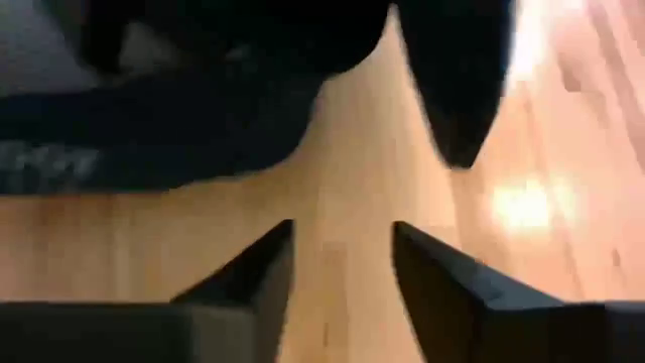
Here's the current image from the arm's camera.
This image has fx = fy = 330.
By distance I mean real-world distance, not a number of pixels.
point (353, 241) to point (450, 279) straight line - 4.7 in
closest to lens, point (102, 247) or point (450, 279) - point (450, 279)
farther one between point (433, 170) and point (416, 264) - point (433, 170)
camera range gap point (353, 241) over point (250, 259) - 4.5 in
